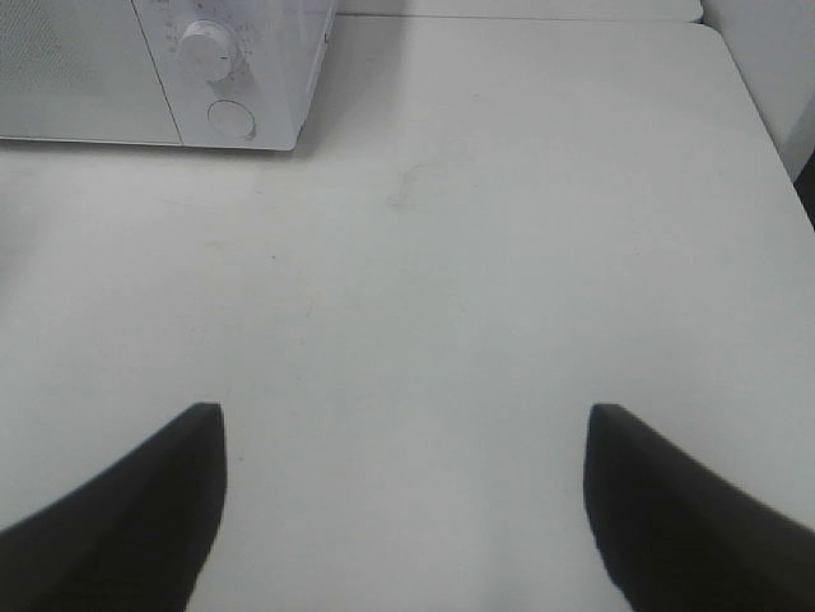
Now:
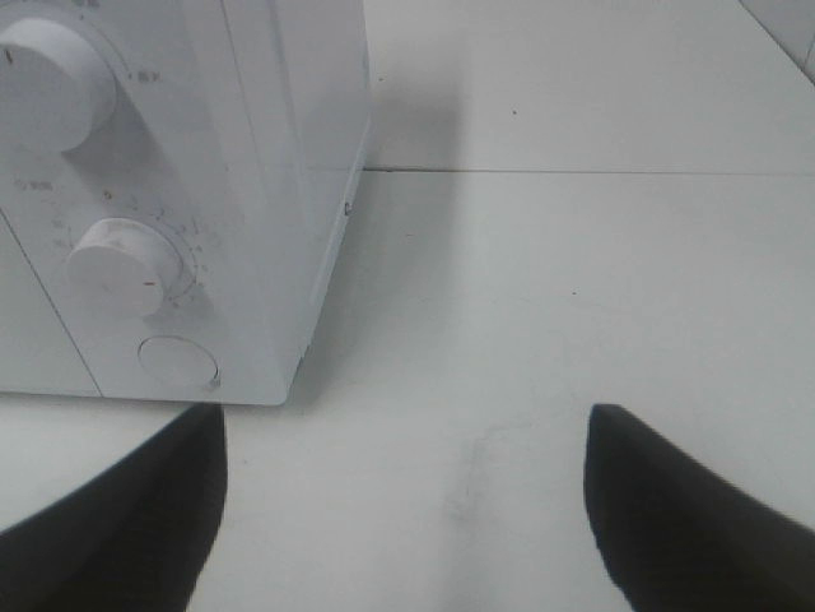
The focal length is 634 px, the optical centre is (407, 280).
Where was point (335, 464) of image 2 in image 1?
[325, 183]
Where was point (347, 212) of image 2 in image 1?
[326, 40]
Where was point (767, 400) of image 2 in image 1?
[577, 151]
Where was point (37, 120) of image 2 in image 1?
out of view
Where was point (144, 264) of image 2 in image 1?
[221, 46]
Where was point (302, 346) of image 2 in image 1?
[302, 118]
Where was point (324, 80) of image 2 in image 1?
out of view
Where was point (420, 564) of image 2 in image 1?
[373, 222]
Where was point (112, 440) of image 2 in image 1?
[191, 171]
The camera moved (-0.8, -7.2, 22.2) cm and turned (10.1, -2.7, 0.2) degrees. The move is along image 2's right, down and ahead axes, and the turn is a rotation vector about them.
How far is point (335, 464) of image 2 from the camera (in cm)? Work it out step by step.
In image 1: (325, 183)
Lens distortion: small
With the camera's turn undone = (325, 183) rotated by (-10.1, 2.7, -0.2) degrees = (356, 296)
Shift in y = 296 - 464 = -168 px
Pixels from centre = 296 - 280 = 16 px
Depth = (focal length * move down - pixels from centre * move ahead) / shift = (634 * (-7.2) - 16 * 22.2) / (-168) = (-4564.8 - 355.2) / (-168) = -4920 / (-168) = 29.3 cm
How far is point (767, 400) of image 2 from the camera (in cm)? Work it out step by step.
In image 1: (577, 151)
Lens distortion: small
With the camera's turn undone = (577, 151) rotated by (-10.1, 2.7, -0.2) degrees = (605, 263)
Shift in x = 605 - 767 = -162 px
Pixels from centre = 605 - 407 = 198 px
Depth = (focal length * move right - pixels from centre * move ahead) / shift = (634 * (-0.8) - 198 * 22.2) / (-162) = (-507.2 - 4395.6) / (-162) = -4902.8 / (-162) = 30.3 cm
